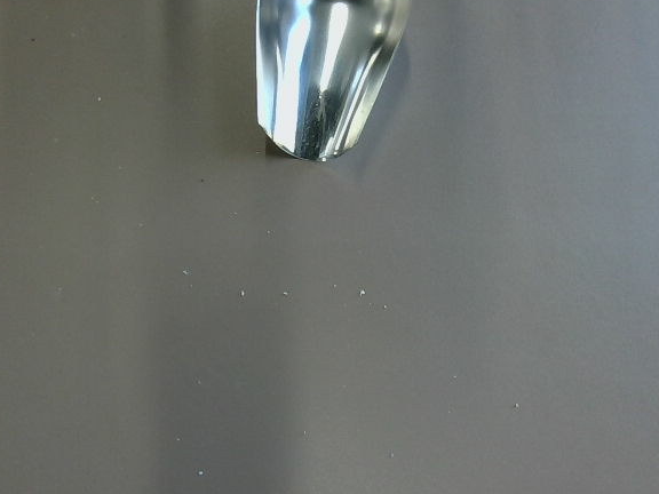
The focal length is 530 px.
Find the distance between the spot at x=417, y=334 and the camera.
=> 35 cm
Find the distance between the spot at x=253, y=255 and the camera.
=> 36 cm
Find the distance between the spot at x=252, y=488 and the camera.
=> 34 cm
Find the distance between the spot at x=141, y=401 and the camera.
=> 35 cm
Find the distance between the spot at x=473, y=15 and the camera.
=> 36 cm
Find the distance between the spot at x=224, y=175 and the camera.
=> 36 cm
